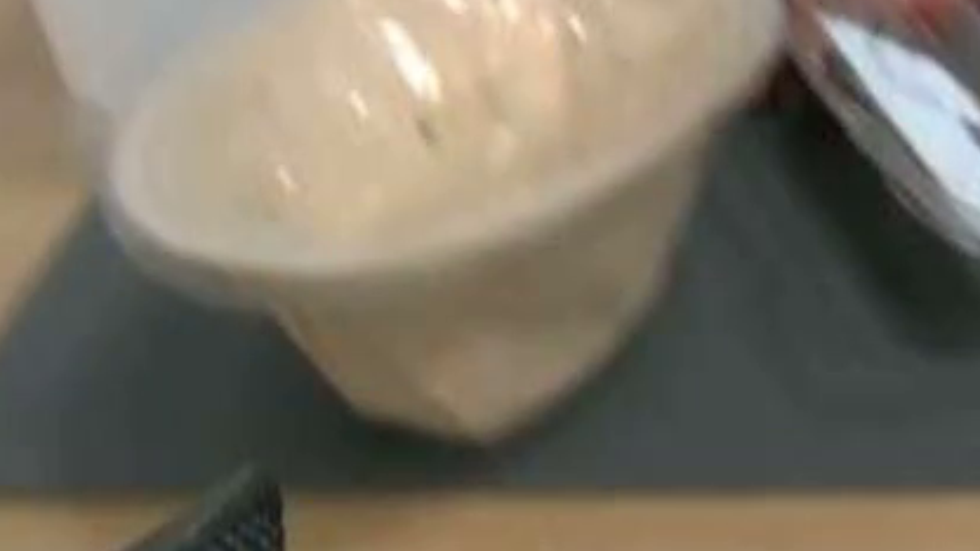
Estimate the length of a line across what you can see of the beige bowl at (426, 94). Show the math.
True span: about 12.1 cm
Endpoints: (290, 3), (667, 257)
Apparent span = sqrt((667 - 290)^2 + (257 - 3)^2) = 455 px
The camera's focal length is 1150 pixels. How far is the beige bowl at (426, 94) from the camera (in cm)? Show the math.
Depth = focal length * true span / apparent span = 1150 * 12.1 / 455 = 30.6 cm
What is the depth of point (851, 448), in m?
0.285
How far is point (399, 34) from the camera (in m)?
0.335
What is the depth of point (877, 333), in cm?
32.0
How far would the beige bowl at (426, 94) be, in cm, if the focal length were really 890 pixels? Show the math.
Depth = focal length * true span / apparent span = 890 * 12.1 / 455 = 23.7 cm
